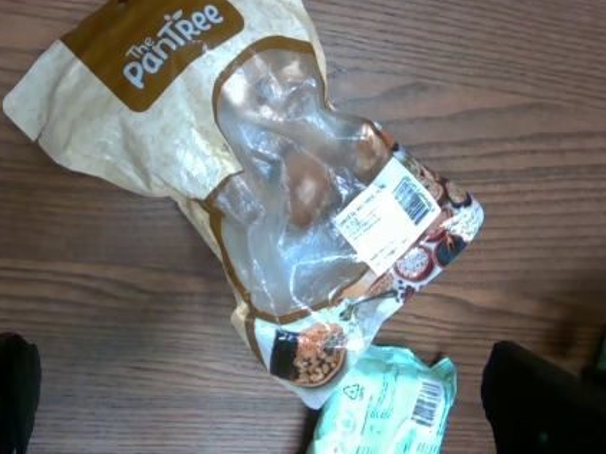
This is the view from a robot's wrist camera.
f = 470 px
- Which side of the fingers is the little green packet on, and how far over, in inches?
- Just about 3.0 inches to the right.
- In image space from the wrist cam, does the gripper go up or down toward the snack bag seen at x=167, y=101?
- Direction: up.
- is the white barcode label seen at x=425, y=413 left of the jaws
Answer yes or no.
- no
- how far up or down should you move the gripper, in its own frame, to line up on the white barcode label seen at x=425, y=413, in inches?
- Move 6.0 inches down.
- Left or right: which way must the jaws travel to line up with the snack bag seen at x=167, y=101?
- Pretty sure it's left.
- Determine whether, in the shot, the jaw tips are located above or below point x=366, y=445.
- The jaw tips appear above point x=366, y=445 in the shot.
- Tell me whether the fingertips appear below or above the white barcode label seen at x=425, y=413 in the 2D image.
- In the 2D image, the fingertips are above the white barcode label seen at x=425, y=413.
